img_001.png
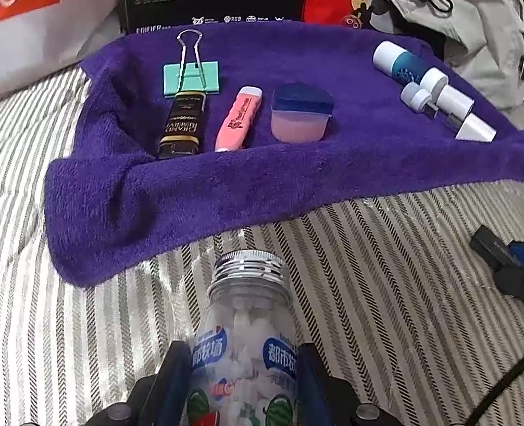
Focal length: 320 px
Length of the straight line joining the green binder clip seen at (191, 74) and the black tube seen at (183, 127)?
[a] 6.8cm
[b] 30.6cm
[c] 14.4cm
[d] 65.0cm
a
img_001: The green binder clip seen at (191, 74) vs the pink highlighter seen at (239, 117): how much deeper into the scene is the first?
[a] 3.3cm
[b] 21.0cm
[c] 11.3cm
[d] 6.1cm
a
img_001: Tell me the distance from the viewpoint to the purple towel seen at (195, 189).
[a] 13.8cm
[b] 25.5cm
a
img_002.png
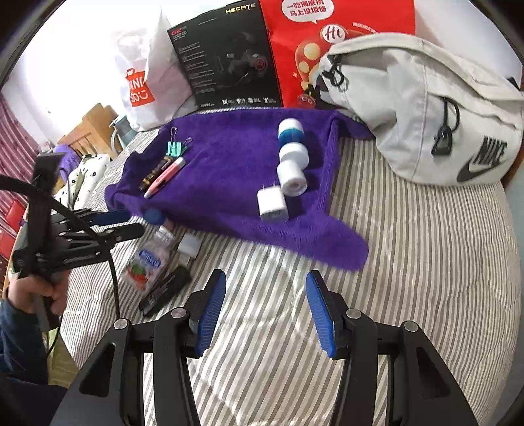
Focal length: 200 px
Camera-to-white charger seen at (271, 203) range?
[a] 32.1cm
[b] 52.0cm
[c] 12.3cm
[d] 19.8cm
d
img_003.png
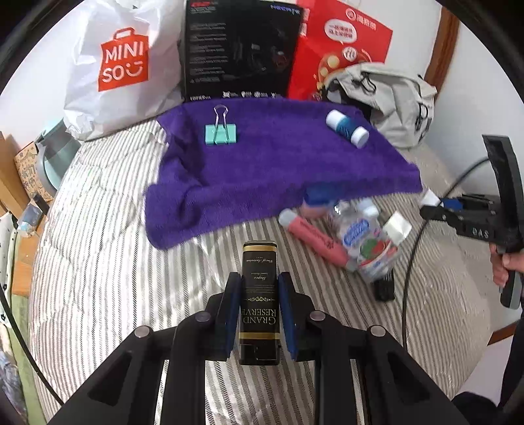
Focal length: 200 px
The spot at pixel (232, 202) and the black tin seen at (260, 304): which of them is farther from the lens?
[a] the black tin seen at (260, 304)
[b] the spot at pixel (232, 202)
b
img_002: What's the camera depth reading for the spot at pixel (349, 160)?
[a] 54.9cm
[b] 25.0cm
b
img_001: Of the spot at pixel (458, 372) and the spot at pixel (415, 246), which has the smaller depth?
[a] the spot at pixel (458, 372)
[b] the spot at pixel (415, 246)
a
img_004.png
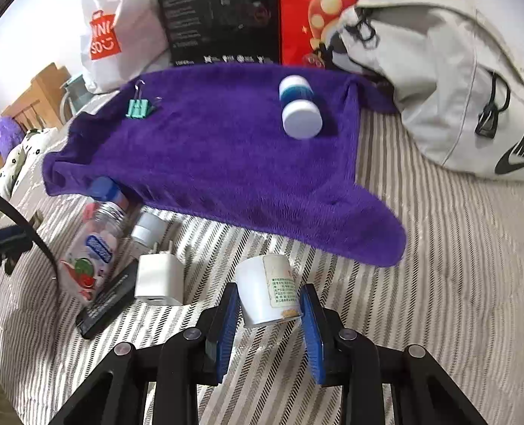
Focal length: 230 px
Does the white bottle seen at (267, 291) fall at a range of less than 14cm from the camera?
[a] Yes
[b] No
a
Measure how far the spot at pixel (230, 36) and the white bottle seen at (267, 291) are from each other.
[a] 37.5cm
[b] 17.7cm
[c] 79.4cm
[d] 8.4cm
a
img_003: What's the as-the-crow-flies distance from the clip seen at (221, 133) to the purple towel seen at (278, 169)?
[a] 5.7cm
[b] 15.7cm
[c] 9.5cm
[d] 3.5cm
c
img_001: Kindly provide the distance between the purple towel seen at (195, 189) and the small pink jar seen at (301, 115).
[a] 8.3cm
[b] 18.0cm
a
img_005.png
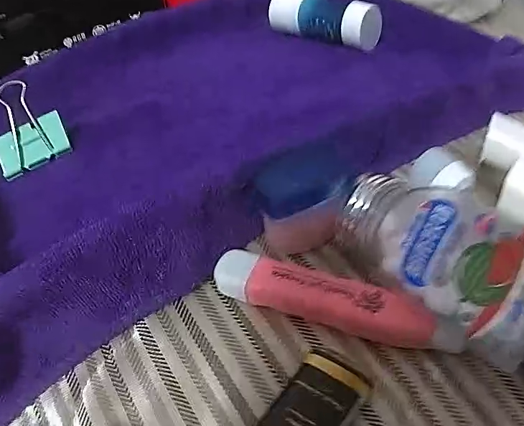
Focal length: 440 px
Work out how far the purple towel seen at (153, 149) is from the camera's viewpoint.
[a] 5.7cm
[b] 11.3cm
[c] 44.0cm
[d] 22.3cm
d
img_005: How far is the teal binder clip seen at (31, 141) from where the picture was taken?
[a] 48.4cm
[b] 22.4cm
b
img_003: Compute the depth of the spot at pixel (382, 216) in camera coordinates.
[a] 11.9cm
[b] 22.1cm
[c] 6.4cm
b
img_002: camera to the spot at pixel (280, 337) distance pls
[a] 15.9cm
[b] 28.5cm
a
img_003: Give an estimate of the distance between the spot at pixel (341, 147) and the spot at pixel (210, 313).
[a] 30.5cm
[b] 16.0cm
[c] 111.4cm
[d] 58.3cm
a
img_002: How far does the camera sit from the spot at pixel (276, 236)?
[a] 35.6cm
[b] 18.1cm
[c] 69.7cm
b
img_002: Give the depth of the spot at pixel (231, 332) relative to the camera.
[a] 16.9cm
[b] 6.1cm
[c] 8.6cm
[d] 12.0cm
a
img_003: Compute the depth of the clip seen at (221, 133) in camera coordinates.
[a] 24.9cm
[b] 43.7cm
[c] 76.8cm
a
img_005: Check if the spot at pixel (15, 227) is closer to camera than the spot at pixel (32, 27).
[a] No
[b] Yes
b
